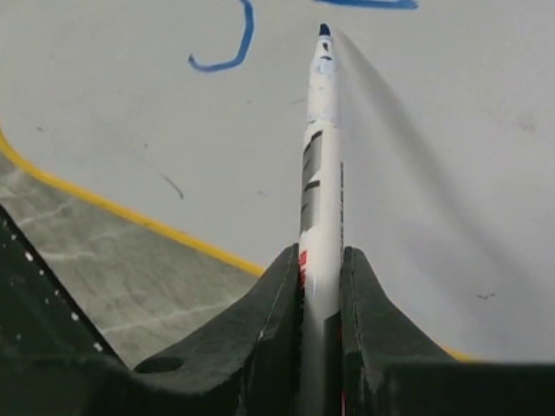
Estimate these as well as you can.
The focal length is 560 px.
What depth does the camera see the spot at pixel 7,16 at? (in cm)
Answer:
18.7 centimetres, roughly.
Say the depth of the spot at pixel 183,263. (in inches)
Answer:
Its depth is about 11.9 inches.
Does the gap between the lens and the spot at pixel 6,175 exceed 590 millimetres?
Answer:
no
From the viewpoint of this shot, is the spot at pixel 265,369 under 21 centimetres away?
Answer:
yes
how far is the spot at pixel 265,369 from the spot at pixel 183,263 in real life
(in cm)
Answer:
Somewhere around 22.4 centimetres.
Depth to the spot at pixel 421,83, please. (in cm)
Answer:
The camera is 15.6 centimetres from the spot at pixel 421,83.
